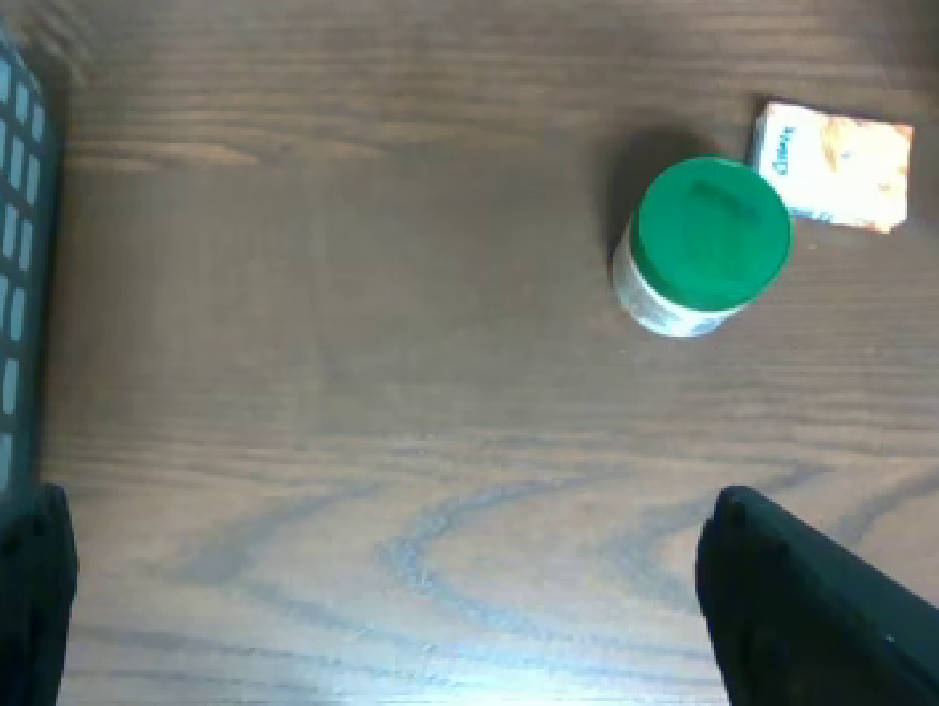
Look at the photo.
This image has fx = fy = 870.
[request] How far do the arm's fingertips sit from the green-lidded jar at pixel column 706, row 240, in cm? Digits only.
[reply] 31.1
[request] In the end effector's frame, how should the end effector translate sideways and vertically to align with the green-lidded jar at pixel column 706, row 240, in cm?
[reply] 14.1 right, 9.6 down
